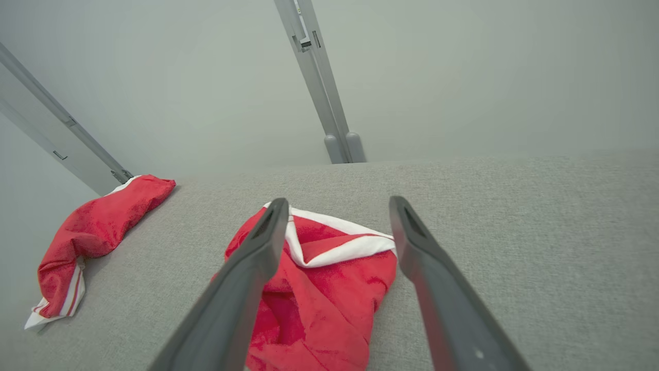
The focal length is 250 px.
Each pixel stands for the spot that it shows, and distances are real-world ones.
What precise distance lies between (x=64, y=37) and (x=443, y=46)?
3.542 ft

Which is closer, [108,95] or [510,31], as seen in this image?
[510,31]

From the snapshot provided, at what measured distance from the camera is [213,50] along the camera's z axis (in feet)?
2.145

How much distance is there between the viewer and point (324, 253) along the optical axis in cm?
21.7

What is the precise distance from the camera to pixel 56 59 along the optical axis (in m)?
0.791

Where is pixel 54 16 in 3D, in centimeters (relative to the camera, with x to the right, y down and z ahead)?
(-80.0, -48.8, 68.1)

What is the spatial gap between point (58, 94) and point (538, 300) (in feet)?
4.734

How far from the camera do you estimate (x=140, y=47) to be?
695 mm

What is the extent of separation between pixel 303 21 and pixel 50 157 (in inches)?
35.28

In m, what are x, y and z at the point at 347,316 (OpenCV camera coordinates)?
(0.013, 0.100, 0.190)

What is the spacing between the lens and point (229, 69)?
2.230 ft

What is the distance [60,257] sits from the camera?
0.353m

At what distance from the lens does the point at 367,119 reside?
683mm

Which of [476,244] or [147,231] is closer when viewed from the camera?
[476,244]

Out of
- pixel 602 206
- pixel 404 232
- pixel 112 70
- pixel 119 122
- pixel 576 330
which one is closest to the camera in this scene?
pixel 404 232

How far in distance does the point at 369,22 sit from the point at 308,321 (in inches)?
22.27

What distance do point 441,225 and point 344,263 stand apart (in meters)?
0.118

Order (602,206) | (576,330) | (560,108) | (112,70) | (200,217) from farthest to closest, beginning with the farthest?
(112,70) > (560,108) > (200,217) > (602,206) > (576,330)

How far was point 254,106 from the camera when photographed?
74.4 centimetres

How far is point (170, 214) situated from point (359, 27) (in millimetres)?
526

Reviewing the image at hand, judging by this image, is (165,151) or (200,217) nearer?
(200,217)

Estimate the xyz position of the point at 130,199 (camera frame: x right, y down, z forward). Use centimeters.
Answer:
(-36.8, 2.8, 46.1)

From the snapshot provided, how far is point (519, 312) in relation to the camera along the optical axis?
19.3cm
